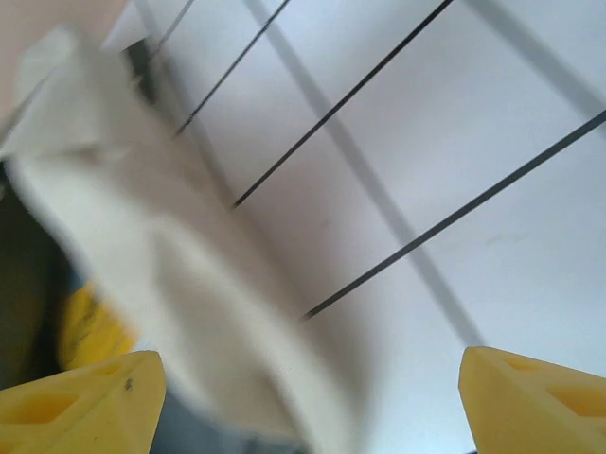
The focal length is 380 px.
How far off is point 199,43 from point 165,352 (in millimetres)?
270

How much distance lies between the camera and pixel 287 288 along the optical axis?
247 mm

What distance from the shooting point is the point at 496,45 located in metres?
0.186

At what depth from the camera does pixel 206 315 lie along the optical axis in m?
0.184

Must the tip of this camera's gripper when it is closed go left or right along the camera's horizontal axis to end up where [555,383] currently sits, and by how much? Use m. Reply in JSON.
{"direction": "right", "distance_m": 0.045}

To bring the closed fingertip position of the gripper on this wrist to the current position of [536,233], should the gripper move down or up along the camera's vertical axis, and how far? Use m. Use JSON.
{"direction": "up", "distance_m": 0.033}

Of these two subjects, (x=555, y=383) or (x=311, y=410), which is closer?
(x=555, y=383)

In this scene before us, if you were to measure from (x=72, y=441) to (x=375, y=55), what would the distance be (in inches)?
9.12

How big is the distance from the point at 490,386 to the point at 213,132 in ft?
0.907

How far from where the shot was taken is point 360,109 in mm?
228

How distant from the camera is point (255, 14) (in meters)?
0.289

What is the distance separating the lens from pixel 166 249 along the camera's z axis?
0.178 meters

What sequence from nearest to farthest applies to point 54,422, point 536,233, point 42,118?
point 54,422 < point 536,233 < point 42,118

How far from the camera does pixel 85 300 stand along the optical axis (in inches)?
12.05

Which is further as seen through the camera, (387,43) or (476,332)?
(387,43)

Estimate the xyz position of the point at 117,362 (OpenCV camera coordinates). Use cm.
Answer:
(-4.1, 2.9, 8.2)

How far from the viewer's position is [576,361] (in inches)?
6.16

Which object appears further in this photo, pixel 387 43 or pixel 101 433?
pixel 387 43

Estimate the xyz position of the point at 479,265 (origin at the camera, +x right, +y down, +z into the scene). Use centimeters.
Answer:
(8.6, 1.7, 18.2)

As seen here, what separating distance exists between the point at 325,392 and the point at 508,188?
0.135m

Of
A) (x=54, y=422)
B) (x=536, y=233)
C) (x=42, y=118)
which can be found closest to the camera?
(x=54, y=422)

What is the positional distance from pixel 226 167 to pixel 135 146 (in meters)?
0.091

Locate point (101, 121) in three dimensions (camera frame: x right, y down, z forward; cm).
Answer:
(-11.0, -6.0, 20.4)

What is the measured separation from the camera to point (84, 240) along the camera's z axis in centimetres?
17.7

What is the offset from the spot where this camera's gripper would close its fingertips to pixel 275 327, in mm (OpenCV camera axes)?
(-16, 14, 94)

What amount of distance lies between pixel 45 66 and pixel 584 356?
1.094ft

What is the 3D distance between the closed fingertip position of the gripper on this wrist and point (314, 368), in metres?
0.103
